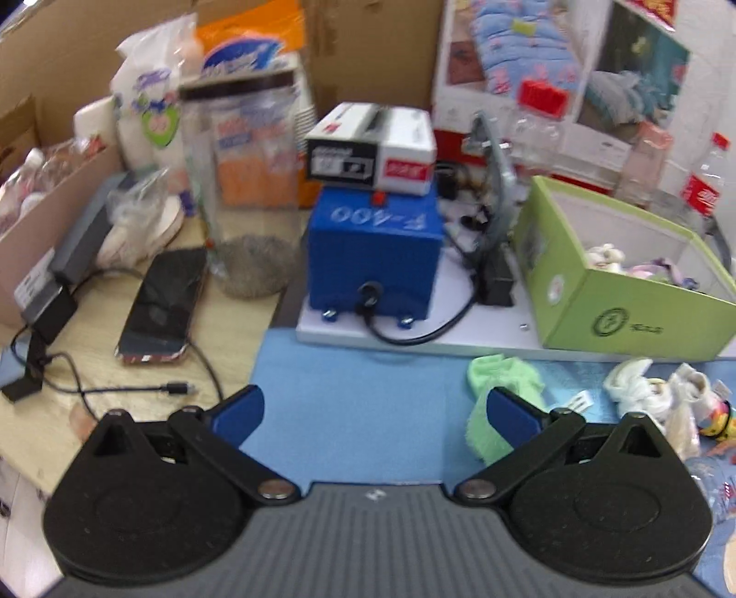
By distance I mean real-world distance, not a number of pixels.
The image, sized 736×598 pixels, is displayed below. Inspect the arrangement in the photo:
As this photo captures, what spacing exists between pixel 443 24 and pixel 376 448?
0.448 meters

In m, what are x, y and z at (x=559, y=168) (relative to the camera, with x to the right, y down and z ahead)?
(0.235, -0.179, 0.375)

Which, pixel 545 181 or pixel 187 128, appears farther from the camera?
pixel 545 181

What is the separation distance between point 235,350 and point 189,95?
20.4 cm

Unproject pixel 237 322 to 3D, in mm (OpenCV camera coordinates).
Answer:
(-127, 15, 290)

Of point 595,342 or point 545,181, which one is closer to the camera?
point 595,342

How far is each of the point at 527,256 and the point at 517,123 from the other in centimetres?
14.5

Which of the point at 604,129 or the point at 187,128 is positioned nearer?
the point at 187,128

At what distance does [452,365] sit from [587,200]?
24.4 centimetres

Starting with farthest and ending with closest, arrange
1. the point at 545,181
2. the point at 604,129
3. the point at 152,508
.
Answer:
1. the point at 604,129
2. the point at 545,181
3. the point at 152,508

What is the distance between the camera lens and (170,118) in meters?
0.315

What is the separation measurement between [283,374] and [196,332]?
9.9cm

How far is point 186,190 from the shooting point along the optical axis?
389 mm

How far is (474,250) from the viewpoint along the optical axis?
327 millimetres

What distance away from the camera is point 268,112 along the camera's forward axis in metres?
0.209

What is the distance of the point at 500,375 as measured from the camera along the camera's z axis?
0.245 metres

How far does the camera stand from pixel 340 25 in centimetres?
31.4

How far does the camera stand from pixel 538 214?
0.297 meters

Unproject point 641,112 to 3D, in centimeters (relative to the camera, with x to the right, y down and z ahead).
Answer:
(40.9, -30.0, 34.7)

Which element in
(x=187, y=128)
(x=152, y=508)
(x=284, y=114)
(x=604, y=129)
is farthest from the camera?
(x=604, y=129)

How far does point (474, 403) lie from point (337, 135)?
0.753 ft

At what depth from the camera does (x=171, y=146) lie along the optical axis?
1.114 feet

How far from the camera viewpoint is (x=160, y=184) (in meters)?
0.312
